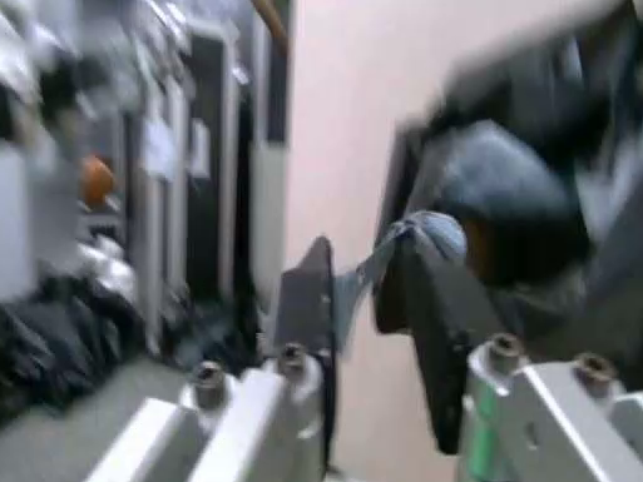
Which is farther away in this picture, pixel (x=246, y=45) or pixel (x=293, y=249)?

pixel (x=246, y=45)

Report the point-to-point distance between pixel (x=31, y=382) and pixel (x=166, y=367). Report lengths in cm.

31.6cm

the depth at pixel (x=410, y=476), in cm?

58.8cm

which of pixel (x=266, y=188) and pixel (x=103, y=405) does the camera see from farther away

pixel (x=266, y=188)

